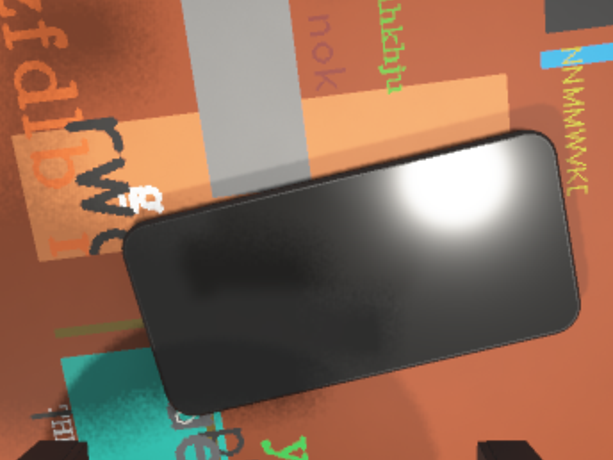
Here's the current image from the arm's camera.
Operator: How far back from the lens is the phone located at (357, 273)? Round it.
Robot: 22 centimetres
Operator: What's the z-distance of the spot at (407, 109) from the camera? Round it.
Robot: 22 centimetres
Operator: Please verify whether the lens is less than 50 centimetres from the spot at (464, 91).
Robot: Yes
